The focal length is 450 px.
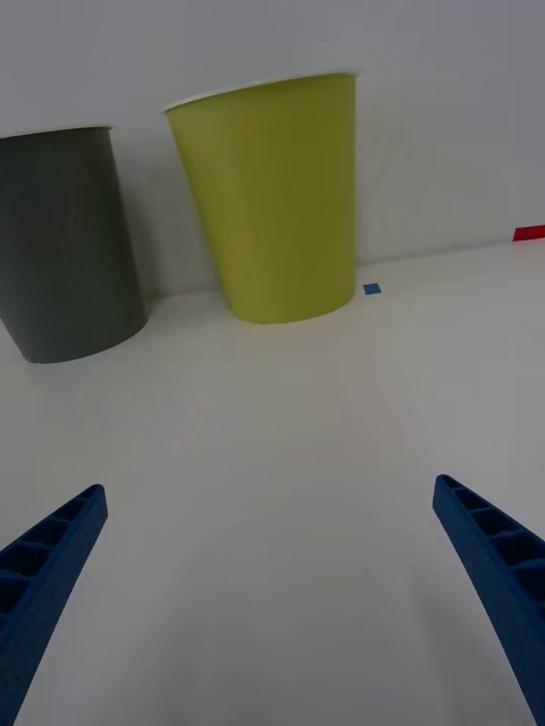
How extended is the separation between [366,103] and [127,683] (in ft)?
1.994

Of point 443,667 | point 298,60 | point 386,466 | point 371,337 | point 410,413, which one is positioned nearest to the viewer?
point 443,667

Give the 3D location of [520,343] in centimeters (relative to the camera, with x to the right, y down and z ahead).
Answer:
(21.1, -1.8, 37.3)

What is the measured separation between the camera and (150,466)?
307mm

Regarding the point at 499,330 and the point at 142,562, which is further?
the point at 499,330

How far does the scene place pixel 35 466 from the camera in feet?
1.084

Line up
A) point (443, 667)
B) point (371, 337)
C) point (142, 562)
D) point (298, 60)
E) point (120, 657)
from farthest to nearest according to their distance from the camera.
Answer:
point (298, 60), point (371, 337), point (142, 562), point (120, 657), point (443, 667)

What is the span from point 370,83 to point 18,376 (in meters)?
0.537

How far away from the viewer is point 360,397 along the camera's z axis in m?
0.340

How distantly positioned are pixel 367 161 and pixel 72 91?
0.375 metres

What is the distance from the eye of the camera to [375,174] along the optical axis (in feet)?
1.925

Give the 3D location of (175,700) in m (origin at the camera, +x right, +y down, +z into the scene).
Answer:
(-0.037, 0.132, 0.172)

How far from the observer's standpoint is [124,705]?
6.85 inches

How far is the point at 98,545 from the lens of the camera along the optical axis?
0.820 feet

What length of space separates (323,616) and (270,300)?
0.345 meters

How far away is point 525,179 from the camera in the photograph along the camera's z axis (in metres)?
0.591

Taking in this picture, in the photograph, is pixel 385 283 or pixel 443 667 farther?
pixel 385 283

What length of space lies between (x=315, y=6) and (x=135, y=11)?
20.3 centimetres

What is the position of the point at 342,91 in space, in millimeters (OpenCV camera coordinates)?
(66, -253, 409)

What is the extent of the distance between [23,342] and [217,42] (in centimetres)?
41.2

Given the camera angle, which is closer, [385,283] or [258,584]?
[258,584]

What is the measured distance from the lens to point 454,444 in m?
0.276

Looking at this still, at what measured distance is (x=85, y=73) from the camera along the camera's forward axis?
0.524 metres
